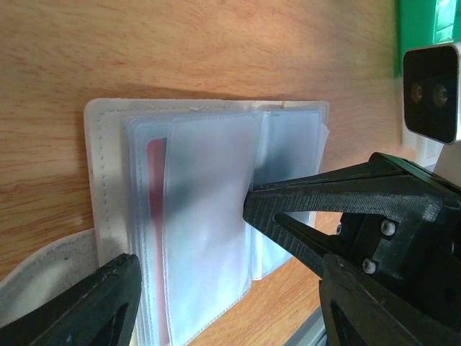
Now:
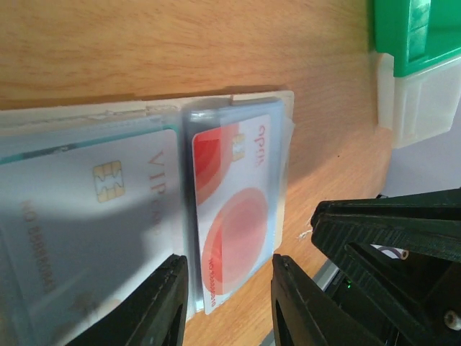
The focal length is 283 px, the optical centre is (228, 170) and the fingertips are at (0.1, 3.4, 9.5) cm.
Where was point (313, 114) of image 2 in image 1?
[346, 129]
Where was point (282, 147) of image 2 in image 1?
[318, 148]
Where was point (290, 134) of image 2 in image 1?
[325, 139]
